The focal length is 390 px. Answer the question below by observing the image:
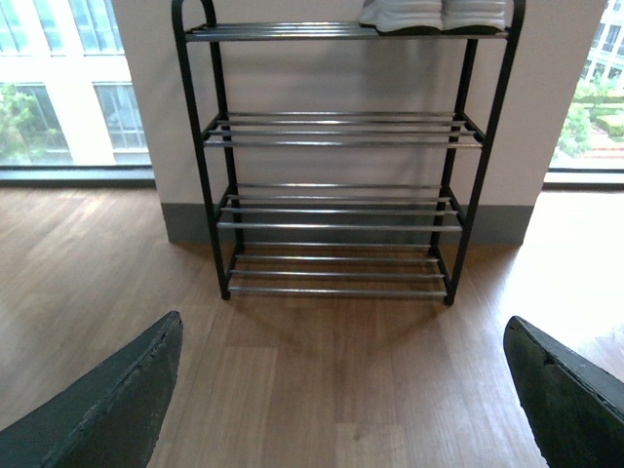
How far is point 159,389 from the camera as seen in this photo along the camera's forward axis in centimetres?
8.5

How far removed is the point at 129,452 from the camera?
0.241ft

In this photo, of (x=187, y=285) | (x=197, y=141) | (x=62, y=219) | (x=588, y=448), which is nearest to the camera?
(x=588, y=448)

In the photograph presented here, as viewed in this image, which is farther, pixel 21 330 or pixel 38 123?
pixel 38 123

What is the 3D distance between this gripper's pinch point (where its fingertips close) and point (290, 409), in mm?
600

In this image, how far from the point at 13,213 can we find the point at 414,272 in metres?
1.269

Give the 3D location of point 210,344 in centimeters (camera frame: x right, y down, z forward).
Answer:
(-19.9, 20.6, 75.4)

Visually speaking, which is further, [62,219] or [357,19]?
[62,219]

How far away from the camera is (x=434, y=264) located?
3.150ft

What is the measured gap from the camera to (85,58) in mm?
1296

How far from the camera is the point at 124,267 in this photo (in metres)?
0.976

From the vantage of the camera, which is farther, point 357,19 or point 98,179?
point 98,179

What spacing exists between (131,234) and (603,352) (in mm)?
1163

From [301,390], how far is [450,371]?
0.269 m

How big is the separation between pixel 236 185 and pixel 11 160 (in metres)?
1.137

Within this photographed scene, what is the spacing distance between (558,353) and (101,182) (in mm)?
1565

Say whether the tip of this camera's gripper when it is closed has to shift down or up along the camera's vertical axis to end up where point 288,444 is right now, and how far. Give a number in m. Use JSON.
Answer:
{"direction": "down", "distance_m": 0.292}

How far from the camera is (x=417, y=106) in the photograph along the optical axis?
0.830m

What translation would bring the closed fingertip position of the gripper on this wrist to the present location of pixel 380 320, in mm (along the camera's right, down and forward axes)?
(134, 147, 706)

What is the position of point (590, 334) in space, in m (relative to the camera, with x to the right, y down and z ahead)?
(0.549, 0.190, 0.760)

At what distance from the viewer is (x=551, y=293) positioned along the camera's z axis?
86.7 centimetres

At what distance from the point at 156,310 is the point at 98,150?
92.0 centimetres

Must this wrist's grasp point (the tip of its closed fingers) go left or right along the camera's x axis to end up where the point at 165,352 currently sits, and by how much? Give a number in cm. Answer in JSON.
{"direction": "left", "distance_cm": 4.1}

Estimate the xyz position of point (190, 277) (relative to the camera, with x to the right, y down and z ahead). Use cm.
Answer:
(-29.3, 9.3, 93.5)

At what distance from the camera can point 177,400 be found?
25.80 inches

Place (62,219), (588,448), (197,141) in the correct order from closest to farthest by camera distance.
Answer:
(588,448) < (197,141) < (62,219)

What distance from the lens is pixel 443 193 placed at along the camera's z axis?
958mm
